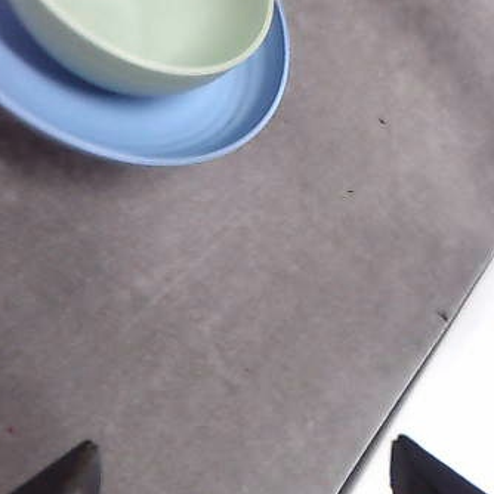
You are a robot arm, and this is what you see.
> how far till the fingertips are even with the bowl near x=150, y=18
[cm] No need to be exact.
37
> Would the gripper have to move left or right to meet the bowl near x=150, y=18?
left
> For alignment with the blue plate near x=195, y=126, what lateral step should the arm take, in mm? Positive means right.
-33
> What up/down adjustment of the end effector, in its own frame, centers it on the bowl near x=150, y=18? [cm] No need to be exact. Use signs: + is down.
-9
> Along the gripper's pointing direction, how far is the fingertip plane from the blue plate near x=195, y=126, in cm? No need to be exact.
32
